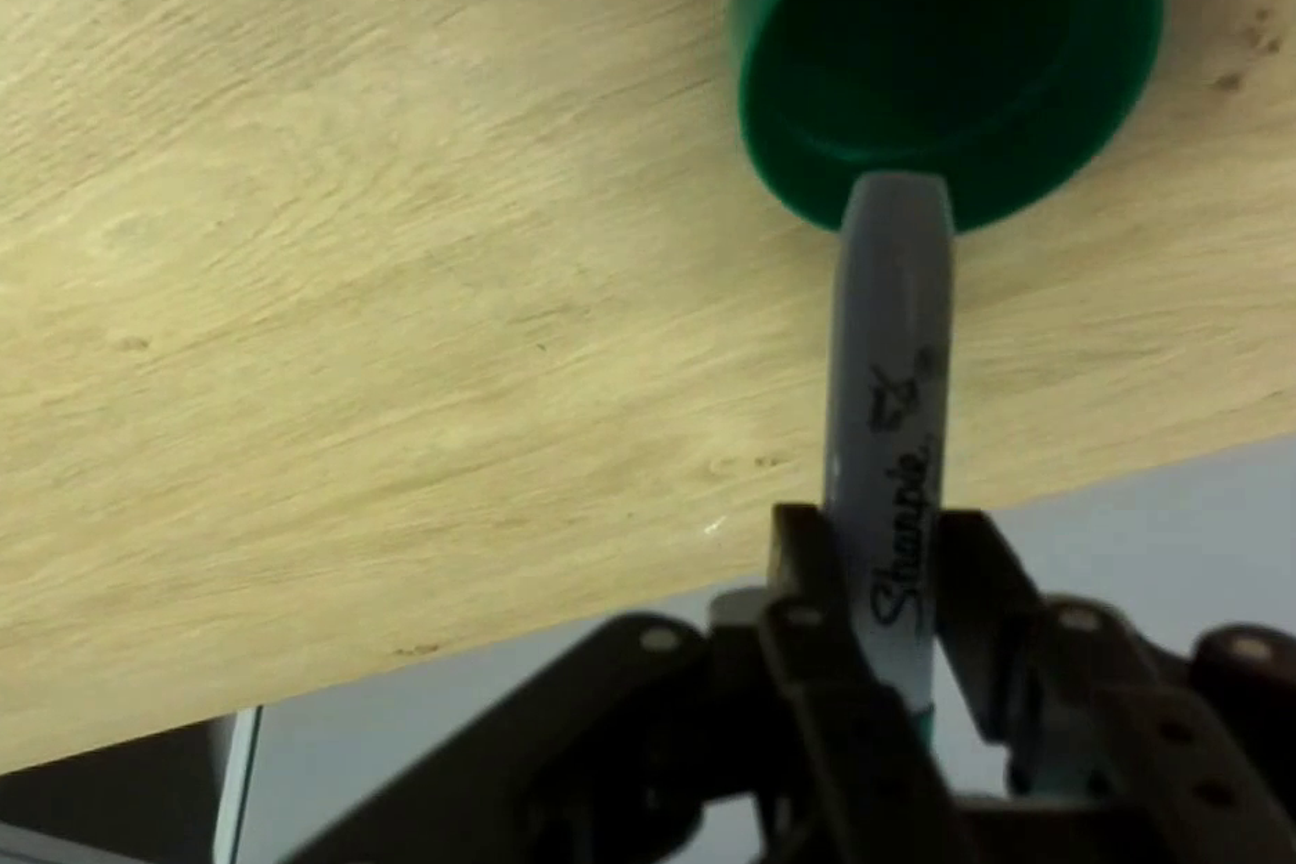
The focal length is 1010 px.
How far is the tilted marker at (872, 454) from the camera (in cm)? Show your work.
Real span ≈ 1.8 cm
Opposite edges: (827, 453), (943, 458)
Span in the image = sqrt((943 - 827)^2 + (458 - 453)^2) = 116 px
Distance = focal length * real span / span in the image = 1010 * 1.8 / 116 = 15.7 cm
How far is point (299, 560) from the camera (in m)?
0.481
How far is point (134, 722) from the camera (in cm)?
61.9
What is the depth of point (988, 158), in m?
0.205
